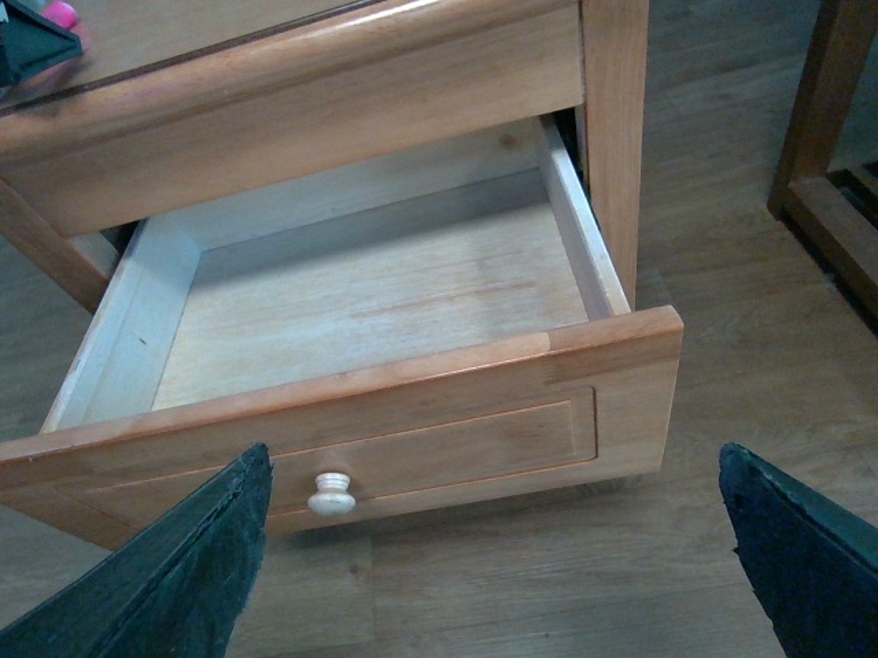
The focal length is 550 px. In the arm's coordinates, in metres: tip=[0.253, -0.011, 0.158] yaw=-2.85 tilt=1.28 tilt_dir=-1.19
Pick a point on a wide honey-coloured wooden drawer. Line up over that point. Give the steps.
Wide honey-coloured wooden drawer: at (453, 433)
Spot straight below the gripper: below the picture
Gap right in the picture: about -0.039 m
Gap up in the picture: about 0.095 m
Picture right, in the arm's axes = (cos(yaw), sin(yaw)) = (cos(-2.85), sin(-2.85)) = (-0.958, -0.287)
Picture up, in the arm's axes = (-sin(yaw), cos(yaw)) = (0.287, -0.958)
Move = gap right * picture right + gap up * picture up = -0.039 * (-0.958, -0.287) + 0.095 * (0.287, -0.958) = (0.065, -0.080) m
Target = tip + move = (0.253, -0.011) + (0.065, -0.080) = (0.318, -0.091) m
Distance to move = sqrt(0.065^2 + (-0.080)^2) = 0.103 m
Lined up to begin with (within 0.02 m)? 0.103 >= 0.02, so no
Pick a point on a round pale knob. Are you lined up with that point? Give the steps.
Round pale knob: at (328, 494)
Spot straight below the gripper: below the picture
Gap right in the picture: about -0.109 m
Gap up in the picture: about 0.079 m
Picture right, in the arm's axes = (cos(yaw), sin(yaw)) = (cos(-2.85), sin(-2.85)) = (-0.958, -0.287)
Picture up, in the arm's axes = (-sin(yaw), cos(yaw)) = (0.287, -0.958)
Move = gap right * picture right + gap up * picture up = -0.109 * (-0.958, -0.287) + 0.079 * (0.287, -0.958) = (0.127, -0.044) m
Target = tip + move = (0.253, -0.011) + (0.127, -0.044) = (0.380, -0.055) m
Distance to move = sqrt(0.127^2 + (-0.044)^2) = 0.134 m
Lined up (within 0.02 m)? 0.134 >= 0.02, so no
